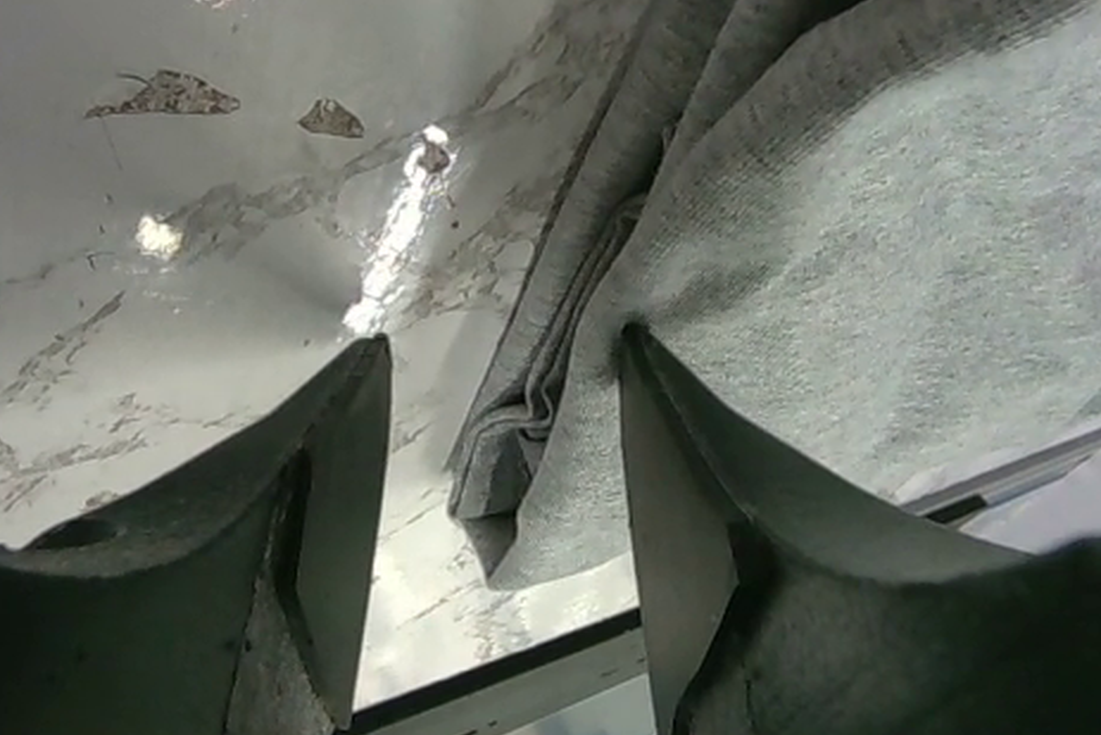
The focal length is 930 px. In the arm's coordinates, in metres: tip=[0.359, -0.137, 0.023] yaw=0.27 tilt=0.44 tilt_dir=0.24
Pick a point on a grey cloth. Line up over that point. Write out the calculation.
Grey cloth: pixel (942, 65)
Where the gripper would land: (462, 284)
Error right in the image: about 0.036 m
Error up in the image: about 0.068 m
Image right, in the arm's axes = (cos(yaw), sin(yaw)) = (cos(0.27), sin(0.27)) = (0.964, 0.267)
Image up, in the arm's axes = (-sin(yaw), cos(yaw)) = (-0.267, 0.964)
Move = error right * image right + error up * image up = 0.036 * (0.964, 0.267) + 0.068 * (-0.267, 0.964) = (0.017, 0.075) m
New position = tip + move = (0.359, -0.137) + (0.017, 0.075) = (0.376, -0.062) m
Distance to move = sqrt(0.017^2 + 0.075^2) = 0.077 m
Already lined up (within 0.02 m)? 0.077 >= 0.02, so no
